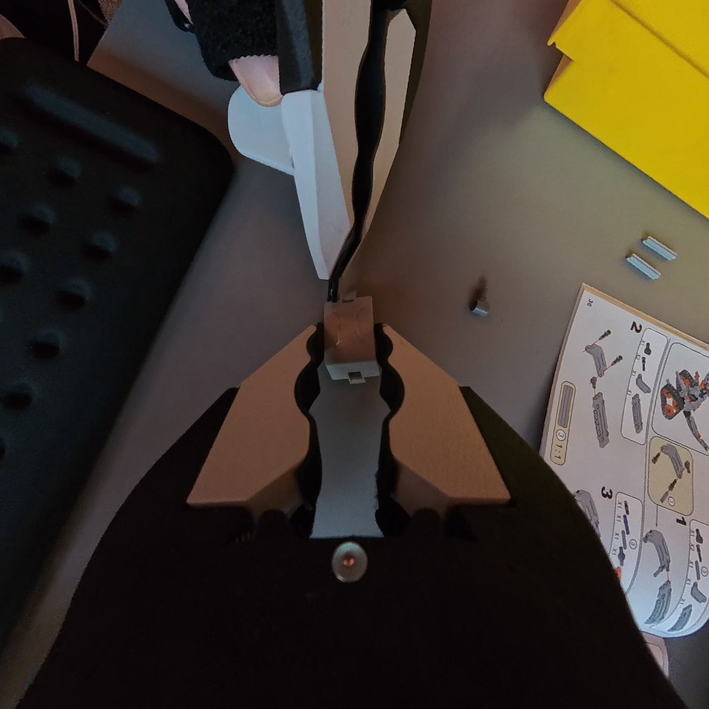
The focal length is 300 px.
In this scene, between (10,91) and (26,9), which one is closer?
(10,91)

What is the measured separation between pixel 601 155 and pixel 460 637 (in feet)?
0.844

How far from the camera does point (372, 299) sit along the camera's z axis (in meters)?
0.145

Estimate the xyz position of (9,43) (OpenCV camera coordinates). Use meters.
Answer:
(-0.138, -0.124, 0.119)

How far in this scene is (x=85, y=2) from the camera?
12.39 inches

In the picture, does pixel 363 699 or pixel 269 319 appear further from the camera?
pixel 269 319

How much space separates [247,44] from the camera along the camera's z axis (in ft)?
0.307

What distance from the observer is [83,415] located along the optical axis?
123mm

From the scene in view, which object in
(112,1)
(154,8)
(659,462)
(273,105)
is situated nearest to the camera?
(273,105)

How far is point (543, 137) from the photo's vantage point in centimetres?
17.8

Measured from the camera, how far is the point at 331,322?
14.4 centimetres

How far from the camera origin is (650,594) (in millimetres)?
162

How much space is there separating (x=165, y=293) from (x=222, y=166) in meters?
0.064

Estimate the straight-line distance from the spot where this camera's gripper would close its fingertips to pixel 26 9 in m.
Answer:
0.353

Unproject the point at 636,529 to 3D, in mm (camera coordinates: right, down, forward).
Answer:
(156, 97, 164)

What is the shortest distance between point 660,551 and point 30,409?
1.024ft

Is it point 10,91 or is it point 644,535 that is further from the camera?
point 644,535

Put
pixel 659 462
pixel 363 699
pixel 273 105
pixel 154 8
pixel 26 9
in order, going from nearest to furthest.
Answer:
pixel 363 699 → pixel 273 105 → pixel 154 8 → pixel 659 462 → pixel 26 9

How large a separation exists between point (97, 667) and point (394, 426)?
65 mm

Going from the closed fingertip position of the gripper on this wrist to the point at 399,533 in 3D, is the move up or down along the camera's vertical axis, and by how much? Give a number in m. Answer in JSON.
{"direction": "down", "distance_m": 0.109}

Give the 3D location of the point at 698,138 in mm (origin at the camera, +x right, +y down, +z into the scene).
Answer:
(181, -114, 156)

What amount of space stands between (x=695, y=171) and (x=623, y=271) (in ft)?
0.205

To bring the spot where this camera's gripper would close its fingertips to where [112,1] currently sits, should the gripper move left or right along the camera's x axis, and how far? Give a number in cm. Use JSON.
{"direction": "left", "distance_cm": 64.5}

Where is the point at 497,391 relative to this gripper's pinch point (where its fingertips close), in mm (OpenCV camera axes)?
(84, 34, 18)

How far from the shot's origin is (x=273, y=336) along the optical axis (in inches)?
5.96

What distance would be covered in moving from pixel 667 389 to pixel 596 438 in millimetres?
64

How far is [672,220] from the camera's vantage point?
0.192 meters
